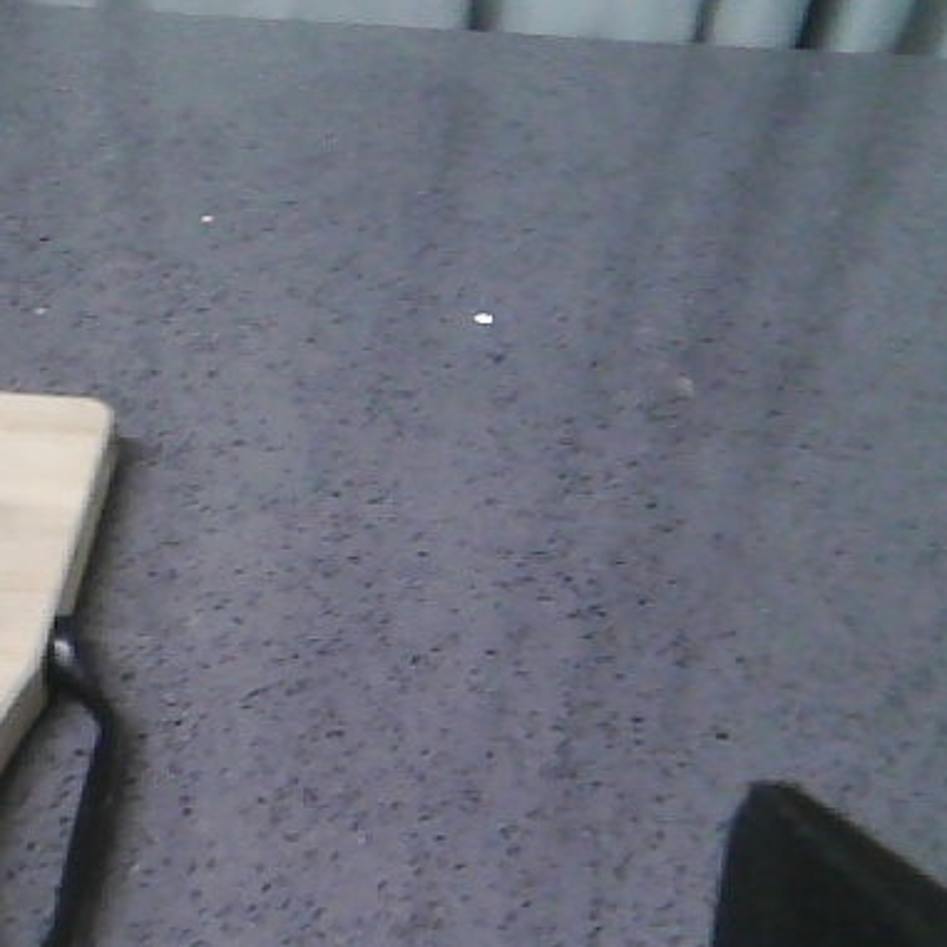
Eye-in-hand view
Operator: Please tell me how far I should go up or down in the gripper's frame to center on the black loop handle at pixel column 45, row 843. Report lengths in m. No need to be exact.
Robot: It's 0.09 m down.
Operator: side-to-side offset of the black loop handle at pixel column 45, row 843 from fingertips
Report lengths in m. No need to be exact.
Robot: That's 0.06 m to the left.
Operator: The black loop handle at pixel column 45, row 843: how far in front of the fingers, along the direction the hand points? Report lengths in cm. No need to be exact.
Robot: Still 13 cm.
